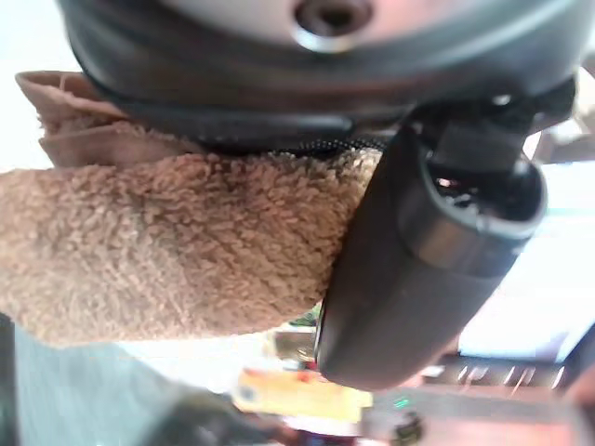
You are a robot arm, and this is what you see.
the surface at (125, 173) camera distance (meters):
0.085
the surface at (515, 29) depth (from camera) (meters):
0.045
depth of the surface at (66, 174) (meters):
0.083
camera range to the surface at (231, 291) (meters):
0.089
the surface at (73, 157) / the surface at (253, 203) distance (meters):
0.059
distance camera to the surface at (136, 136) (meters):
0.081
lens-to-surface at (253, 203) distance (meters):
0.080
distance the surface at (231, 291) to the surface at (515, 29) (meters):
0.089
